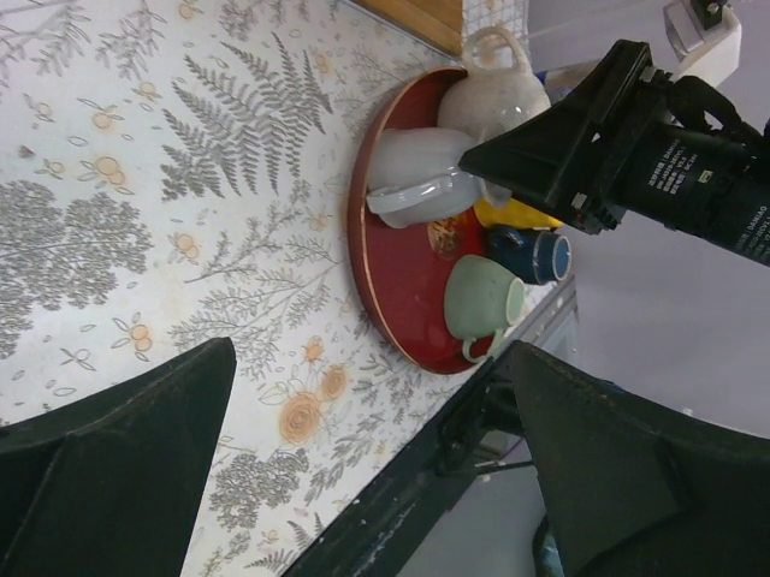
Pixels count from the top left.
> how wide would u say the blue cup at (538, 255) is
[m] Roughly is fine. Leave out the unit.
0.06
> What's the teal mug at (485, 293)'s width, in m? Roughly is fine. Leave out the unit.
0.07
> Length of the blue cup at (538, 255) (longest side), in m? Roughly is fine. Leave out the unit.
0.10
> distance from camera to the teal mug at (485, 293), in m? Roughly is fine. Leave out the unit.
0.48
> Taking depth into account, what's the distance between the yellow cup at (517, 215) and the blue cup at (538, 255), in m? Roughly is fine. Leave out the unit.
0.05
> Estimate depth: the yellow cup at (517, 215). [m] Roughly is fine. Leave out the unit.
0.50
